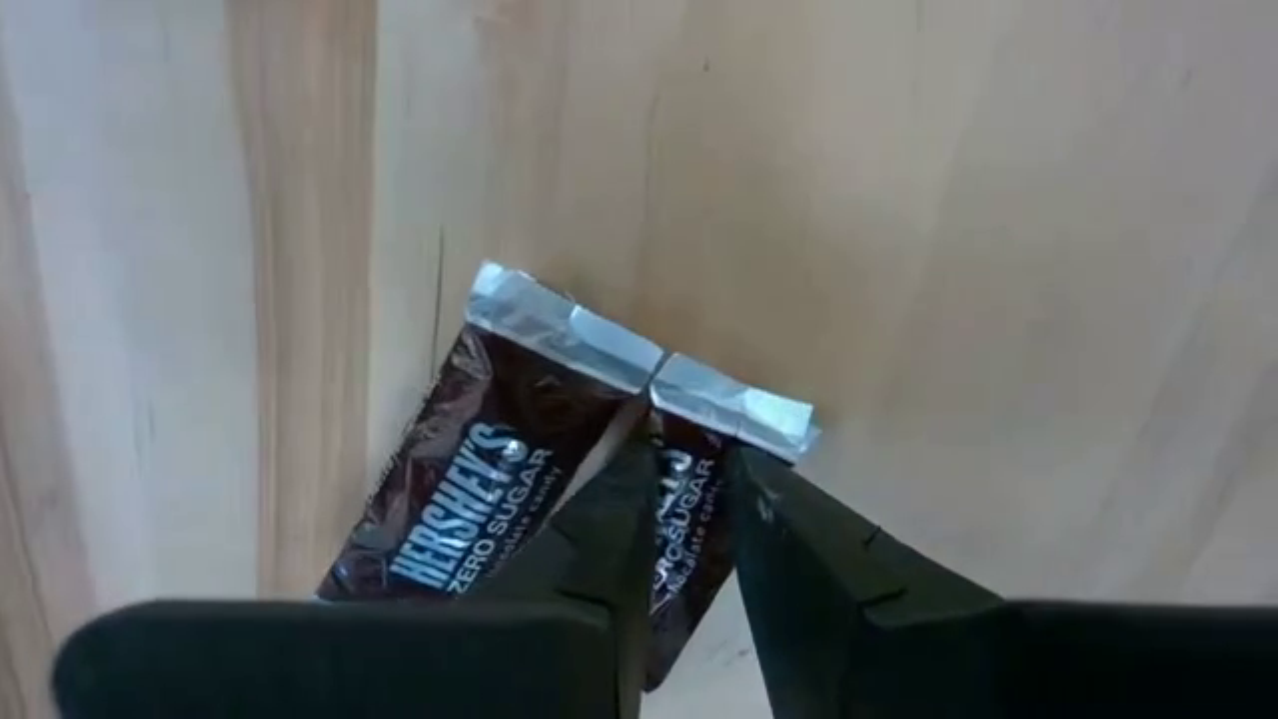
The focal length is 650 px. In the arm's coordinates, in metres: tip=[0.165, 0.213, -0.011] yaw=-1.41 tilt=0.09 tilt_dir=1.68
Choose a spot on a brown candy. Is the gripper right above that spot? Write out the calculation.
Brown candy: pixel (679, 524)
Spot straight below the gripper: (703, 477)
Gap right in the image ≈ -0.004 m
Gap up in the image ≈ -0.007 m
Image right, in the arm's axes = (cos(yaw), sin(yaw)) = (cos(-1.41), sin(-1.41)) = (0.160, -0.987)
Image up, in the arm's axes = (-sin(yaw), cos(yaw)) = (0.987, 0.160)
Move = gap right * image right + gap up * image up = -0.004 * (0.160, -0.987) + (-0.007) * (0.987, 0.160) = (-0.008, 0.003) m
Goal = tip + move = (0.165, 0.213) + (-0.008, 0.003) = (0.157, 0.216) m
Length of the move = sqrt((-0.008)^2 + 0.003^2) = 0.009 m
Lined up (within 0.02 m)? 0.009 < 0.02, so yes
